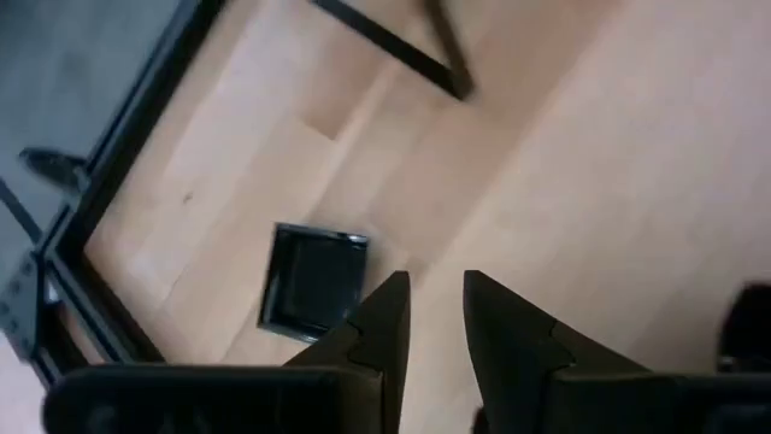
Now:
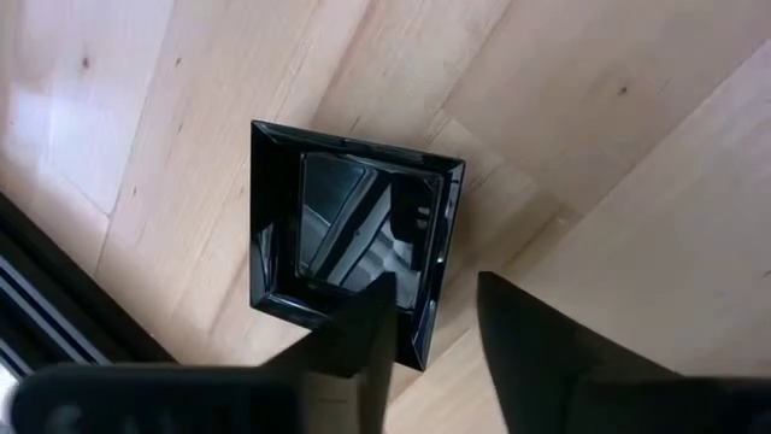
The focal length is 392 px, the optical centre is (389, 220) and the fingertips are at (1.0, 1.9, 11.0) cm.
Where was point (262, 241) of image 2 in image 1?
[271, 282]
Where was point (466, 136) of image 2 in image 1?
[376, 231]
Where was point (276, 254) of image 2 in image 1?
[277, 294]
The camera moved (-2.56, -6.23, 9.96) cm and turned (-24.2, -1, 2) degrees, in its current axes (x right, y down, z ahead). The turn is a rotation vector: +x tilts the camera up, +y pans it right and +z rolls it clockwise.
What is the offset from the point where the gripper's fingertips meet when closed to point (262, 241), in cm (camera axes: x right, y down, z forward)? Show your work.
Same point in image 1: (271, 282)
Lens distortion: small
With the camera's turn undone = (271, 282) rotated by (24.2, 1, -2) degrees = (275, 118)
Shift in y = 118 - 241 = -123 px
Pixels from centre = 118 - 220 = -102 px
Depth = (focal length * move down - pixels from centre * move ahead) / shift = (392 * (-6.23) - (-102) * 9.96) / (-123) = (-2442.16 - (-1015.92)) / (-123) = -1426.24 / (-123) = 11.6 cm
Right of the camera = (x - centre x) * depth / focal length = (262 - 389) * 11.6 / 392 = -3.8 cm
Down from the camera = (y - centre y) * depth / focal length = (241 - 220) * 11.6 / 392 = 0.6 cm
Offset = (right, down, depth) - fingertips = (-3.8, 0.6, 11.6) - (1.0, 1.9, 11.0) = (-4.8, -1.3, 0.6) cm
Between the fingers? maybe
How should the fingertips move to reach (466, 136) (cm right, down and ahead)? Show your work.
Same point in image 1: (376, 231)
Lens distortion: small
With the camera's turn undone = (376, 231) rotated by (24.2, 1, -2) degrees = (379, 57)
Shift in x = 379 - 466 = -87 px
Pixels from centre = 379 - 389 = -10 px
Depth = (focal length * move right - pixels from centre * move ahead) / shift = (392 * (-2.56) - (-10) * 9.96) / (-87) = (-1003.52 - (-99.6)) / (-87) = -903.92 / (-87) = 10.4 cm
Right of the camera = (x - centre x) * depth / focal length = (466 - 389) * 10.4 / 392 = 2.0 cm
Down from the camera = (y - centre y) * depth / focal length = (136 - 220) * 10.4 / 392 = -2.2 cm
Offset = (right, down, depth) - fingertips = (2.0, -2.2, 10.4) - (1.0, 1.9, 11.0) = (1.0, -4.1, -0.6) cm
Between the fingers? no
